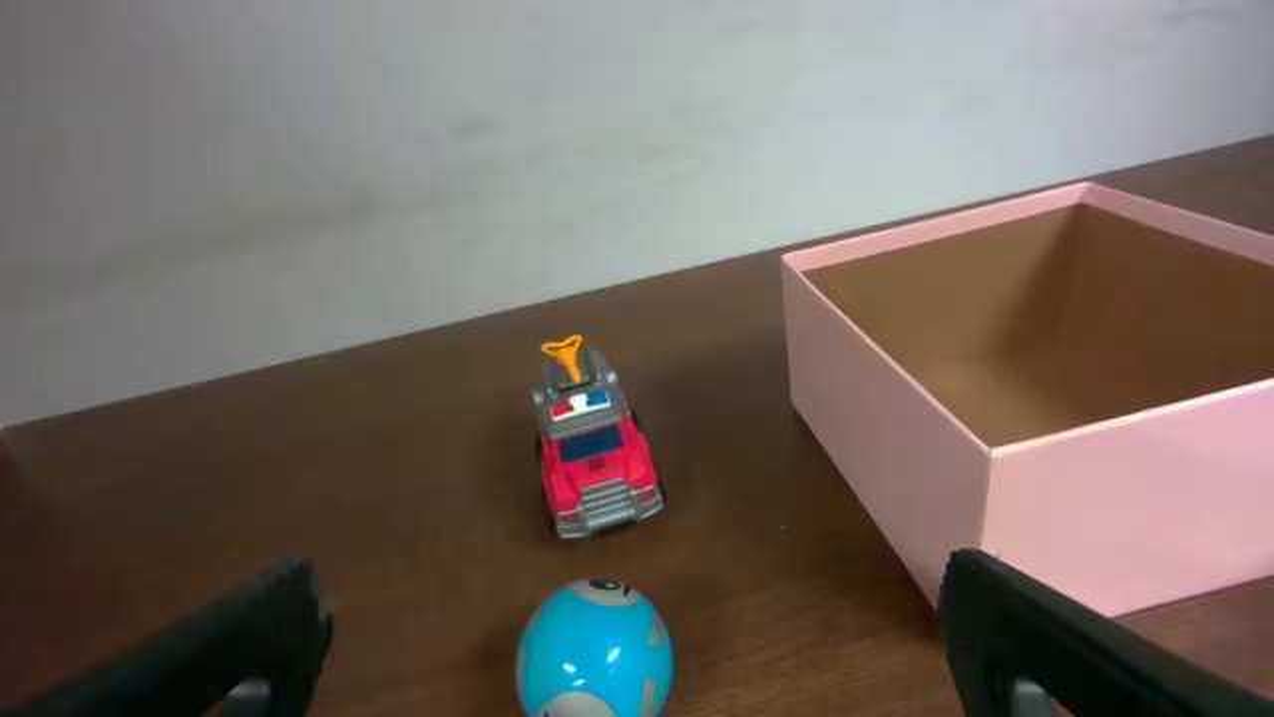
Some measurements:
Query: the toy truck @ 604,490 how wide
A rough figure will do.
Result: 2 inches
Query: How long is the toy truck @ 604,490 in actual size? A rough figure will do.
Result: 4 inches
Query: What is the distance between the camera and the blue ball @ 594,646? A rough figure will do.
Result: 9 inches
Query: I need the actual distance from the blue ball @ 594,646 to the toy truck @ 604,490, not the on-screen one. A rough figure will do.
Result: 4 inches
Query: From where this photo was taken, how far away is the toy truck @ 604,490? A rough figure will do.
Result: 13 inches
